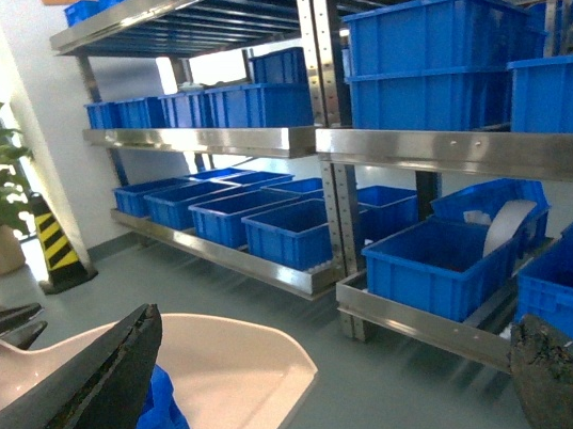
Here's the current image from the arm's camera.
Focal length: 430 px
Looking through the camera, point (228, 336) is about 31.9 cm away.
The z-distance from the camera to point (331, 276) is 165.1 cm.
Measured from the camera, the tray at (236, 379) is 30.7 cm away.
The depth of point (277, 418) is 26.2 cm.
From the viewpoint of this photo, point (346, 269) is 161.4 cm away.
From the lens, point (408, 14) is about 104.3 cm away.
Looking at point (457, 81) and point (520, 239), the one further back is point (520, 239).
